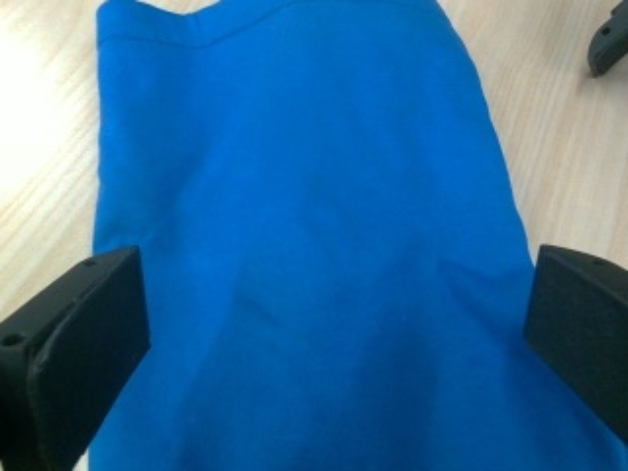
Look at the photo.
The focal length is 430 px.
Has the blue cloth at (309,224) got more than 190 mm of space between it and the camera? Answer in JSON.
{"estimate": false}

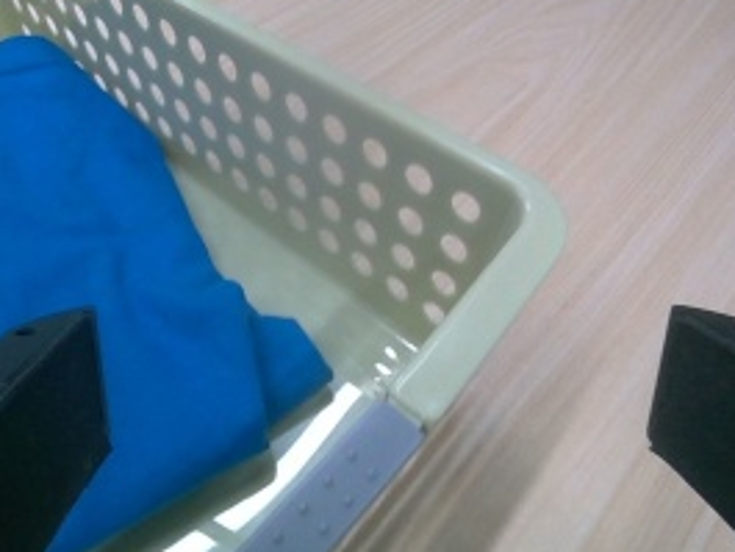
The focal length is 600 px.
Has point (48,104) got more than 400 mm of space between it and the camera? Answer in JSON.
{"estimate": false}

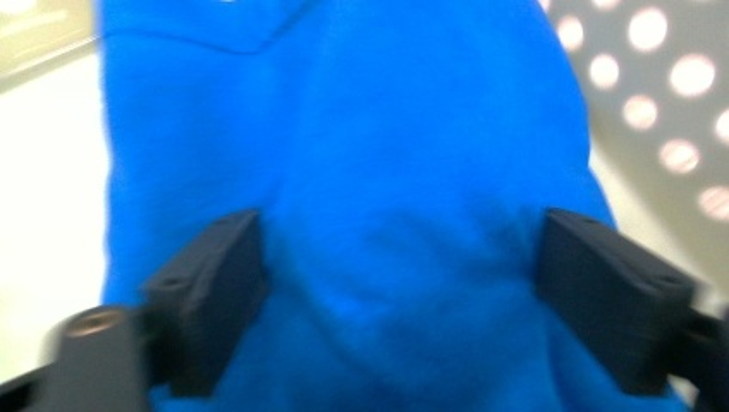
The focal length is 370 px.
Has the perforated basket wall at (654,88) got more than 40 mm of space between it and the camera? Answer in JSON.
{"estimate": true}

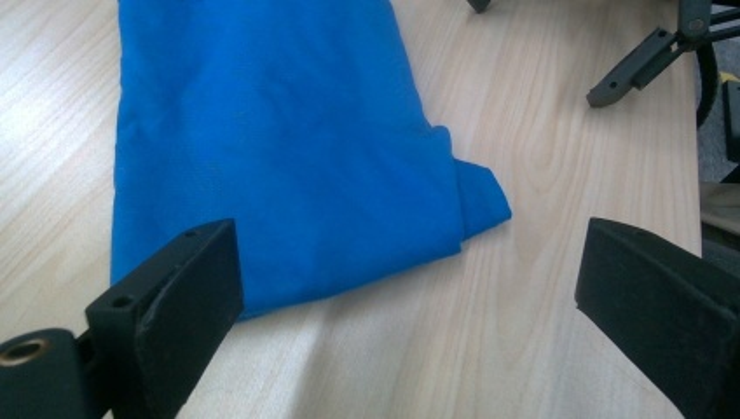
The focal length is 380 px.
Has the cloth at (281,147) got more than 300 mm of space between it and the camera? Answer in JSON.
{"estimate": false}

